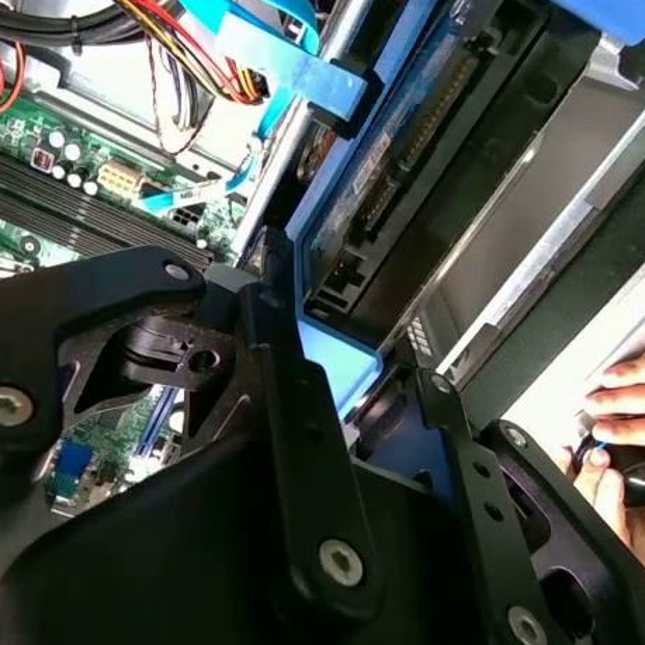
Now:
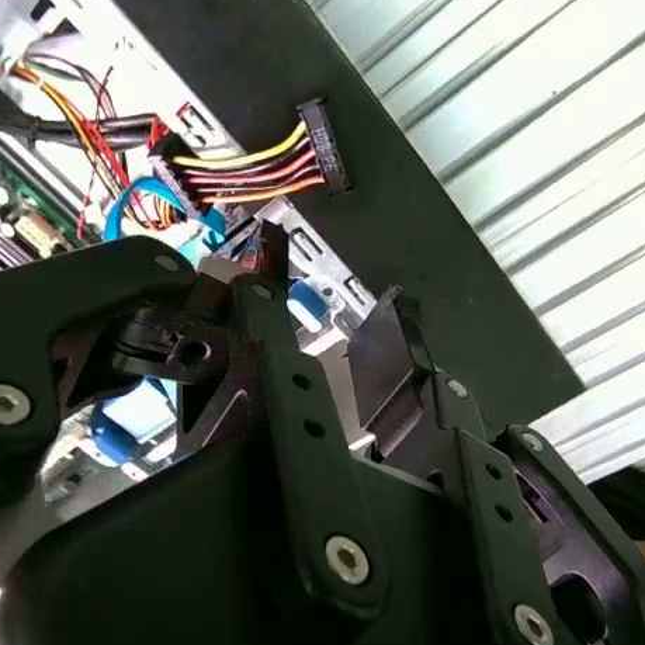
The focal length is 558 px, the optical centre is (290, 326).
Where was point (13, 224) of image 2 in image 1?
[94, 180]
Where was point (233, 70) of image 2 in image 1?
out of view
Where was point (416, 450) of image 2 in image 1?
on the gripper
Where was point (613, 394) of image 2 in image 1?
out of view
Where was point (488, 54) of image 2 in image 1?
out of view
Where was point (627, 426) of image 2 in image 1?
out of view
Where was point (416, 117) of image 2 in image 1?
out of view
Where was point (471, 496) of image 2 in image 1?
on the gripper
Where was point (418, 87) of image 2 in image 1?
out of view
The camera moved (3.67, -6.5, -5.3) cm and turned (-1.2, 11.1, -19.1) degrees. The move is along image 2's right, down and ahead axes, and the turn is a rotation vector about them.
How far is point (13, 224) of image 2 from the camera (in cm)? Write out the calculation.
In image 1: (94, 180)
Lens distortion: small
Without the rotation = (94, 180) rotated by (1.2, -11.1, 19.1) degrees = (31, 75)
Shift in y = 75 - 224 = -149 px
Pixels from centre = 75 - 326 = -251 px
Depth = (focal length * move down - pixels from centre * move ahead) / shift = (558 * (-6.5) - (-251) * (-5.3)) / (-149) = (-3627 - 1330.3) / (-149) = -4957.3 / (-149) = 33.3 cm
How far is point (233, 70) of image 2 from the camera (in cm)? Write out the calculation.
In image 1: out of view, so can't triangulate
Estimated depth ~ 14.5 cm
